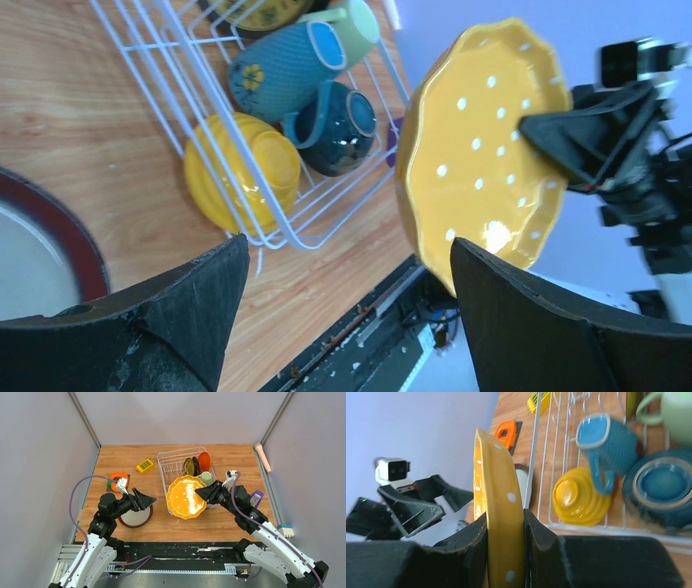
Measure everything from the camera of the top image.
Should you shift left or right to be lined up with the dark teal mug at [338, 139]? Left
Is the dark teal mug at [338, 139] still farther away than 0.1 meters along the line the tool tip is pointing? Yes
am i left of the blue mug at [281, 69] No
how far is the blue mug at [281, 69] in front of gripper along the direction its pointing 21.7 centimeters
